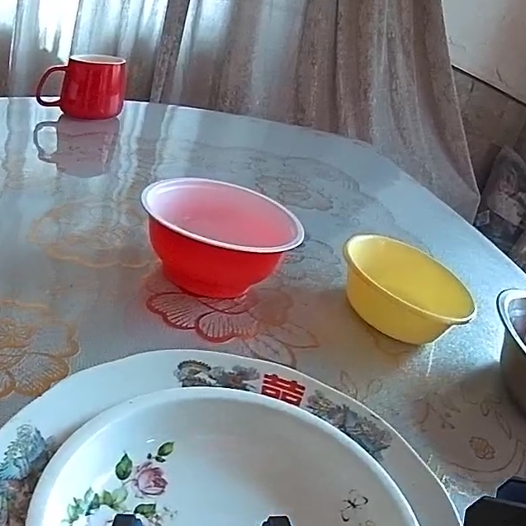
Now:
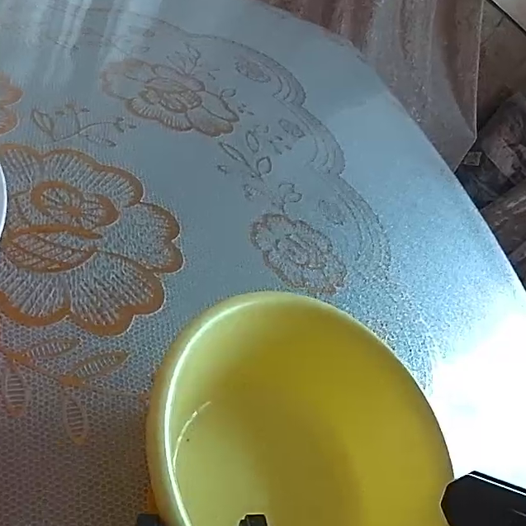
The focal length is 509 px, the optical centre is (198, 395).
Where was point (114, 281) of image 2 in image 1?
[318, 267]
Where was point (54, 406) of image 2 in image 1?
[320, 304]
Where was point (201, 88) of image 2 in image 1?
[306, 188]
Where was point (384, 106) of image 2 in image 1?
[405, 182]
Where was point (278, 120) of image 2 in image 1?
[351, 199]
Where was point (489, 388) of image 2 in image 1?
hidden
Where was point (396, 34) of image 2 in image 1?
[393, 125]
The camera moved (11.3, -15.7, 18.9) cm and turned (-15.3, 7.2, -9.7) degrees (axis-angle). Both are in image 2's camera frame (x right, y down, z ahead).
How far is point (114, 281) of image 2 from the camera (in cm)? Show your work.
Match in image 1: (318, 267)
Lens distortion: too large to triangulate
Depth by eye ≈ 19.9 cm
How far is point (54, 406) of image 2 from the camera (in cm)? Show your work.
Match in image 1: (320, 304)
Lens distortion: small
Corrected for the turn = (320, 304) rotated by (15.3, -7.2, 9.7) degrees = (287, 176)
Parallax in x = 287 - 54 = 233 px
Pixels from centre = 287 - 198 = 89 px
Depth = (focal length · move right - pixels from centre · move ahead) / parallax = (509 · 11.3 - 89 · 18.9) / 233 = (5751.7 - 1682.1) / 233 = 4069.6 / 233 = 17.5 cm
